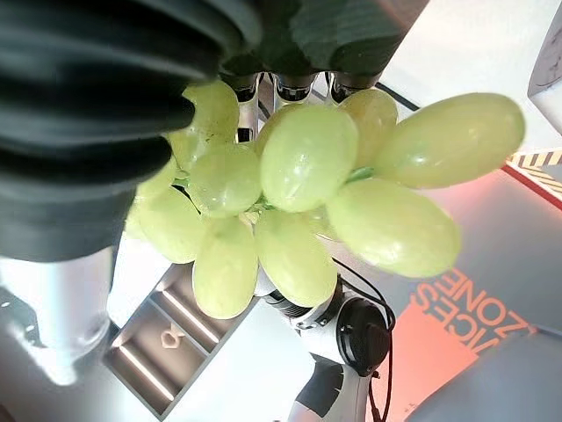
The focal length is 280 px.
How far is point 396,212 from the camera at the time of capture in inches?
2.87

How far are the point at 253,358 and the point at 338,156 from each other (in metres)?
1.402

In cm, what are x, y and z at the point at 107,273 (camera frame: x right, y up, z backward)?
(-4.2, -1.3, -7.4)

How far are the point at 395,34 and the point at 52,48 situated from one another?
0.073 m

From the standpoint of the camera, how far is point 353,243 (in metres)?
0.077

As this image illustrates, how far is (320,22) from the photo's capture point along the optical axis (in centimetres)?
6.1

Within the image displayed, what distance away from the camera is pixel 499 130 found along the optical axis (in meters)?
0.067

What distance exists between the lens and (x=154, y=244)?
0.116 m

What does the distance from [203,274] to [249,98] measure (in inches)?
3.67

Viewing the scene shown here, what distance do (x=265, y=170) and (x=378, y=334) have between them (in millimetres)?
307

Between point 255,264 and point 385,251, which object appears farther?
point 255,264

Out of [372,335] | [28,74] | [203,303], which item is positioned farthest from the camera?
[372,335]

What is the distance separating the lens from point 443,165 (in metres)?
0.072

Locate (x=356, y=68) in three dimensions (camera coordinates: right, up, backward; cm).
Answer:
(2.6, 4.6, -8.3)

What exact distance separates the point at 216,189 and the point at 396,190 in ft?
0.169

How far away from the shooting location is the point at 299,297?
0.352 ft

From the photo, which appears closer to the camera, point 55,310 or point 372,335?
point 55,310

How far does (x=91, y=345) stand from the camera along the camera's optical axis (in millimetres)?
90

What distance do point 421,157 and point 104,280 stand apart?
89 mm

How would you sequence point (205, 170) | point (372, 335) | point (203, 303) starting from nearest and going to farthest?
point (205, 170), point (203, 303), point (372, 335)

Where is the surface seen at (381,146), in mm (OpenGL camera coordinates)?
(33, 22, -81)

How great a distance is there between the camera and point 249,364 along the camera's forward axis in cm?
131.3

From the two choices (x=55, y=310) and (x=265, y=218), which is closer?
(x=55, y=310)
